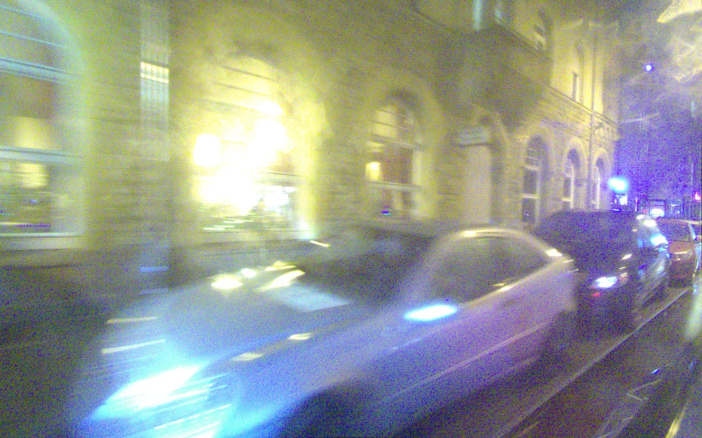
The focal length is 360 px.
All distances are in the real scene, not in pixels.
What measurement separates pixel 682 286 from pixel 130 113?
36.0 feet

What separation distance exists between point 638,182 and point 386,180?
130 ft

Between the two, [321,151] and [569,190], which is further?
[569,190]

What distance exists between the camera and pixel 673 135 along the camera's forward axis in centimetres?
4067

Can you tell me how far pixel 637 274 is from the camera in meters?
4.71

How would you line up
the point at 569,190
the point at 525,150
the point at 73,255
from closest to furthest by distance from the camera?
the point at 73,255
the point at 525,150
the point at 569,190

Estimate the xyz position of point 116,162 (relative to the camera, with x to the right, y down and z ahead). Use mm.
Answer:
(-2784, -606, 4399)

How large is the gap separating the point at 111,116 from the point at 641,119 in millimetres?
45433

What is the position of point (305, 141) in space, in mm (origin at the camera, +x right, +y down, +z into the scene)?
(-716, -1254, 6401)

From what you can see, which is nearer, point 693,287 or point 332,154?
point 332,154

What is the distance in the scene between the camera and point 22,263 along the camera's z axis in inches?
151

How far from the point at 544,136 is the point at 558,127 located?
3.47ft

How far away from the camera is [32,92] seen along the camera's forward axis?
4.13 metres

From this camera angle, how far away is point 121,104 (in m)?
4.41

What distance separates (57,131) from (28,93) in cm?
46

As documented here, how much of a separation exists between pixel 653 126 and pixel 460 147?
4735 cm

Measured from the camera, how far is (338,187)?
649 cm

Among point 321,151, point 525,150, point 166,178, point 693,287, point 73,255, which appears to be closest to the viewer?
point 73,255

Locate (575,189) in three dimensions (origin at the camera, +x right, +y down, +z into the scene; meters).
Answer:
(9.37, -1.01, 14.86)

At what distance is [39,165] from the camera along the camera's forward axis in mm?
4188

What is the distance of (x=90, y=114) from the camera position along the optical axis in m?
4.23

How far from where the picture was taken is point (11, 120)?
4.04 m

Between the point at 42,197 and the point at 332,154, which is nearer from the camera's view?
the point at 42,197
